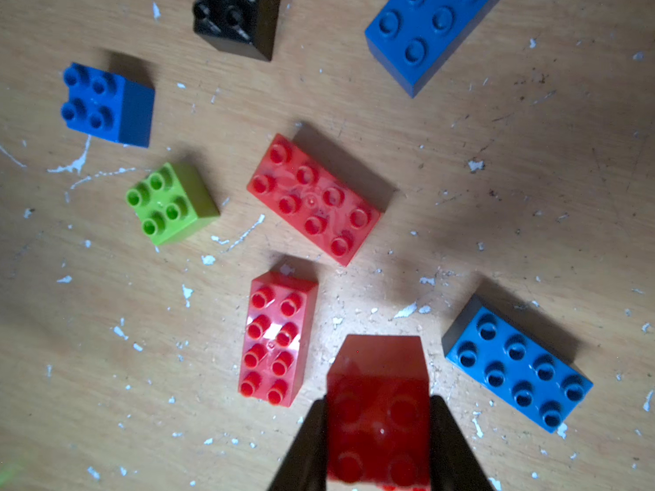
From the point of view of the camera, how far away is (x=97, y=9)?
0.187 metres

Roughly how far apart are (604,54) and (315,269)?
0.173 metres

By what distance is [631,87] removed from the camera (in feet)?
0.389

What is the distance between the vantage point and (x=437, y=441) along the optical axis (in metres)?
0.071

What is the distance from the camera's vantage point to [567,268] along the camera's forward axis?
0.446 ft

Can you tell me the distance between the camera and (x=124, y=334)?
0.709 ft

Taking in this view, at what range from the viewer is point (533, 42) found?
0.128 meters

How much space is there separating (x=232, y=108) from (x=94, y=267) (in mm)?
134

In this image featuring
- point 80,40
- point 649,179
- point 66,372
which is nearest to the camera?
point 649,179

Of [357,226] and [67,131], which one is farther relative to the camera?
[67,131]

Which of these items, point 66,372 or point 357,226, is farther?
point 66,372

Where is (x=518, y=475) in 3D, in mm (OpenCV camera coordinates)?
(111, 125, 157)

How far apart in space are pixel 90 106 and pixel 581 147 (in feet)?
0.823

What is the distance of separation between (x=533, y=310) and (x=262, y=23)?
0.191 meters

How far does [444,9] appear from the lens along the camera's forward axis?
0.117 m

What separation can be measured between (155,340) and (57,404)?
98 millimetres

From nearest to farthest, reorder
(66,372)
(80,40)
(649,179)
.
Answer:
(649,179), (80,40), (66,372)

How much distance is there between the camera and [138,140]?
18.4 centimetres

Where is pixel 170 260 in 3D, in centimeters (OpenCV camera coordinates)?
(-9.4, 0.8, 19.8)

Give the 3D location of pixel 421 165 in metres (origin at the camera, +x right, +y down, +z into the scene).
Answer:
(0.050, -0.039, 0.149)

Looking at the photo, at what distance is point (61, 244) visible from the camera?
21.9 cm

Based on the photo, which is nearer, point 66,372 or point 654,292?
point 654,292

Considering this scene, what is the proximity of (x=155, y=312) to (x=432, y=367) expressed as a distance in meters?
0.176
